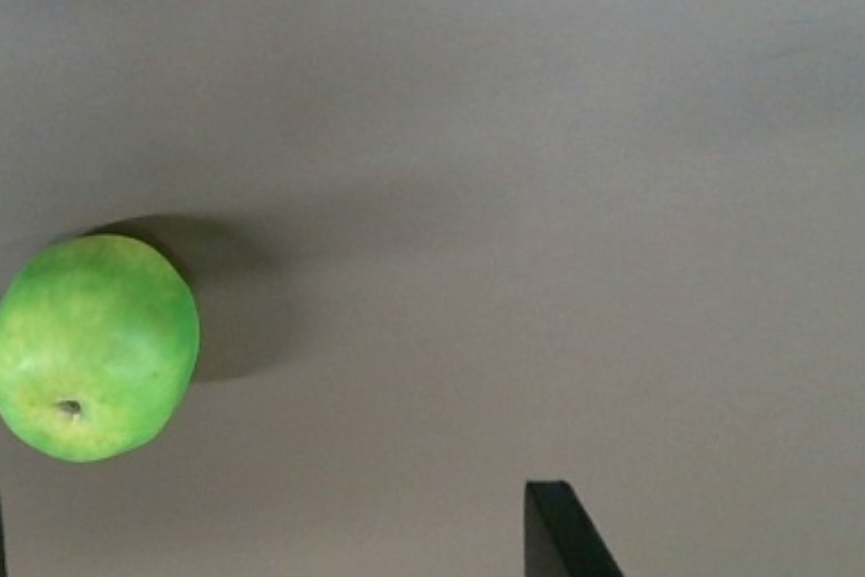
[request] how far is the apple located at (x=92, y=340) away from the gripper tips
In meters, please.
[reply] The separation between the fingertips and the apple located at (x=92, y=340) measures 0.157 m.
